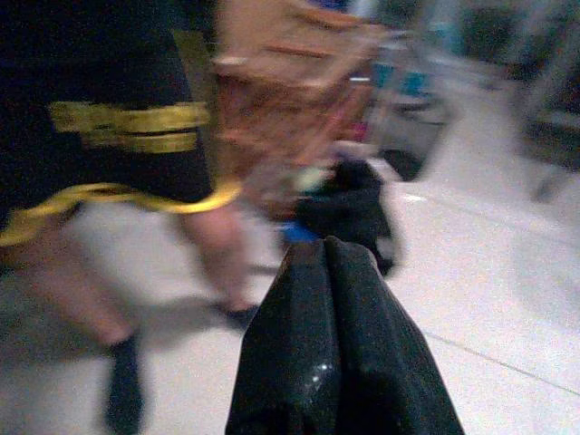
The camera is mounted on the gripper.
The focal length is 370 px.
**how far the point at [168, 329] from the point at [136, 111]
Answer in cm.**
64.6 cm

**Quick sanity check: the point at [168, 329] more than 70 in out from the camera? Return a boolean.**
False

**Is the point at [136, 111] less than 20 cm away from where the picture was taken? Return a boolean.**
False

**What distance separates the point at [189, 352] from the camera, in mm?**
849 mm

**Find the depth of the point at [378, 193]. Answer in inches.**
33.9 in

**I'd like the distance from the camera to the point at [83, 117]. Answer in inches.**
14.7 in

